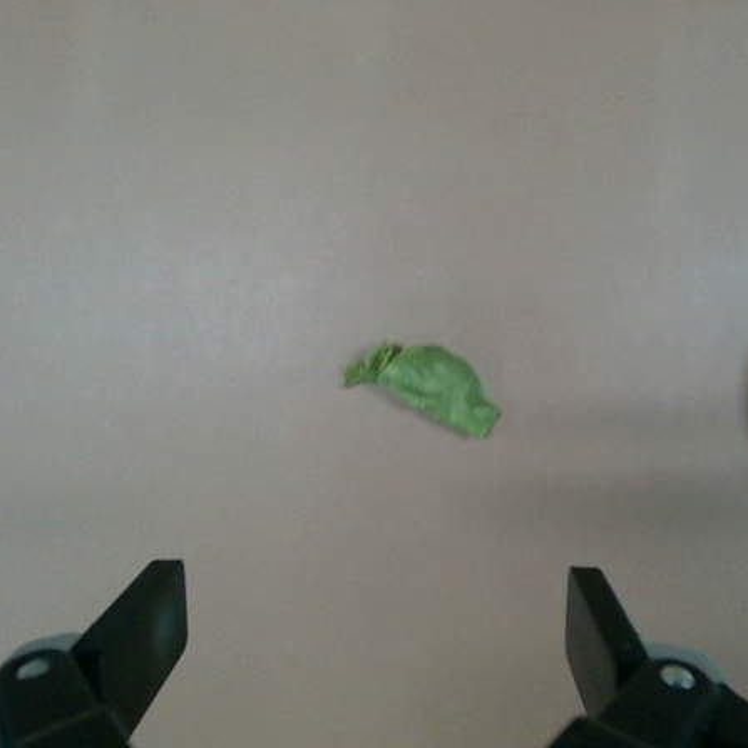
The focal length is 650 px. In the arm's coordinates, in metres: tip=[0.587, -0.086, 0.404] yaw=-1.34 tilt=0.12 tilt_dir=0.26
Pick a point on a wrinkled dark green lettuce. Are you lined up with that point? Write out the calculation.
Wrinkled dark green lettuce: pixel (427, 387)
Where the gripper would land: (410, 438)
Offset right in the picture ~ 0.017 m
Offset up in the picture ~ 0.044 m
Picture right, in the arm's axes = (cos(yaw), sin(yaw)) = (cos(-1.34), sin(-1.34)) = (0.229, -0.973)
Picture up, in the arm's axes = (-sin(yaw), cos(yaw)) = (0.973, 0.229)
Move = offset right * picture right + offset up * picture up = 0.017 * (0.229, -0.973) + 0.044 * (0.973, 0.229) = (0.047, -0.006) m
Target = tip + move = (0.587, -0.086) + (0.047, -0.006) = (0.634, -0.092) m
Distance to move = sqrt(0.047**2 + (-0.006)**2) = 0.047 m
Lined up (within 0.02 m)? 0.047 >= 0.02, so no
